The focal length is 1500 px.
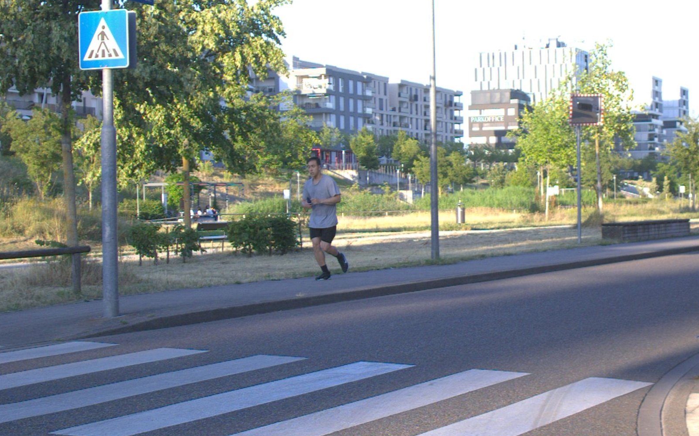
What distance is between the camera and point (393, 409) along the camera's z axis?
10208mm

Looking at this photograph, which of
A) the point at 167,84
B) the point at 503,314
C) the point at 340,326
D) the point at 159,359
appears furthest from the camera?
the point at 167,84

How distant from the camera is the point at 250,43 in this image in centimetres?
3190

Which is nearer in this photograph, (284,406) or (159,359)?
(284,406)

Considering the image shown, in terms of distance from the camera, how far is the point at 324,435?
9.12 metres

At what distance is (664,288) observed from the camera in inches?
849

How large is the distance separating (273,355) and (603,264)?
14771 mm

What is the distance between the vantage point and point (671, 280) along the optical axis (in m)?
23.6

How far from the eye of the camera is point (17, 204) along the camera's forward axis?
4484 cm

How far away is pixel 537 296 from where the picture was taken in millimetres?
20044

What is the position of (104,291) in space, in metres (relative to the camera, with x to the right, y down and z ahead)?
(-3.07, 0.91, 18.79)

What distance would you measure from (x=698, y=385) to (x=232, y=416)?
3.84m

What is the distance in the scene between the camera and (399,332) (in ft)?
49.9

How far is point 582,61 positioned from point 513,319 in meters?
33.9

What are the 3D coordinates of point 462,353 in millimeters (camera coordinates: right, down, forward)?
(1008, 1202, 13429)

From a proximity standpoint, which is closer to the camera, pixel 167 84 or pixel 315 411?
pixel 315 411

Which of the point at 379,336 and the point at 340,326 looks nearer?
the point at 379,336

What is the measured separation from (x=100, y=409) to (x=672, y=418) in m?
3.85

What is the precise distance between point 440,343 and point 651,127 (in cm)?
3677

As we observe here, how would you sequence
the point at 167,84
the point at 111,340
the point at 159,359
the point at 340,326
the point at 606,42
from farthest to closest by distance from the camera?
the point at 606,42, the point at 167,84, the point at 340,326, the point at 111,340, the point at 159,359

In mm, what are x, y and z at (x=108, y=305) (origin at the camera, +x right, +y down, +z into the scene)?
(-2747, 996, 17090)

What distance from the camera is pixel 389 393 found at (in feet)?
35.9

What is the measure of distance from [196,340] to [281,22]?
18.8 meters
